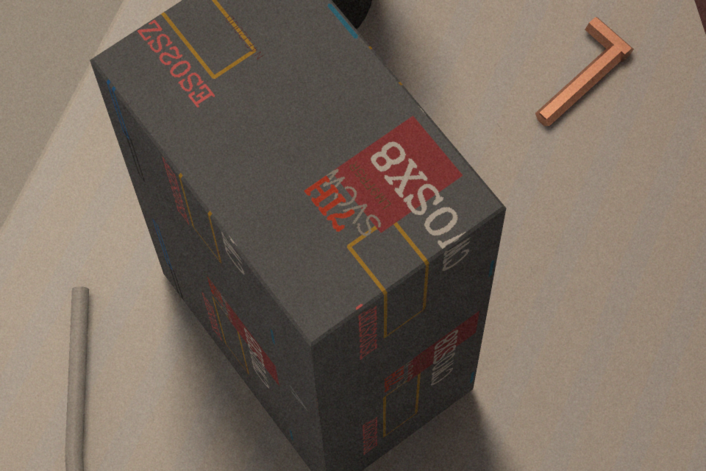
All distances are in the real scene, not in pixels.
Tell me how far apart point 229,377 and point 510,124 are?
14.3 centimetres

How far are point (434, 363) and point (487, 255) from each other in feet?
0.241

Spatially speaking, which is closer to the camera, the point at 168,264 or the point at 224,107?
the point at 224,107

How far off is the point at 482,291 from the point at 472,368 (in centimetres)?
8.2

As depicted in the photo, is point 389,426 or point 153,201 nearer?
point 153,201

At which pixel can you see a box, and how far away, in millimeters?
(307,217), 450 millimeters

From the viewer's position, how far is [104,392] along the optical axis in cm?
61.4

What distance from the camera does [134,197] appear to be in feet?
2.101

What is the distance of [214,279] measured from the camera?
51.8cm

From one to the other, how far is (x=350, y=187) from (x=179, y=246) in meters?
0.107

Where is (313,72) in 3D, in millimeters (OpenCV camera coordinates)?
(-11, -44, 465)

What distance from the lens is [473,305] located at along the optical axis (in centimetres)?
51.2

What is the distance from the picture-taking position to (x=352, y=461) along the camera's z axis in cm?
57.9

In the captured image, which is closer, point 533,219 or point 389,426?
point 389,426

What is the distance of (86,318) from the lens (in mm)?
619

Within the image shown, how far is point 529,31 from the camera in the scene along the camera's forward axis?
66.3cm

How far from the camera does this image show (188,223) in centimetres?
49.3

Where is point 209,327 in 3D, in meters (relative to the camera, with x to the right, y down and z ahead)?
(-0.050, 0.032, 0.605)
